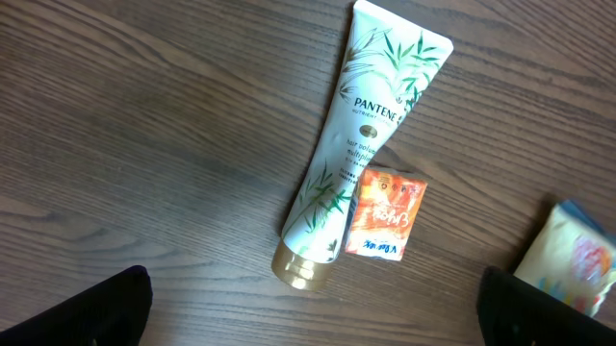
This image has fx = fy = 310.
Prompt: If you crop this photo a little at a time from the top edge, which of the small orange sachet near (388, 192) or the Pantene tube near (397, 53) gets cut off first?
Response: the Pantene tube

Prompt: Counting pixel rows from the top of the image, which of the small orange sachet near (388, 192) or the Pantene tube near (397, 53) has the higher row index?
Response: the small orange sachet

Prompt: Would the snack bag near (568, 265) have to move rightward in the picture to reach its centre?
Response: no

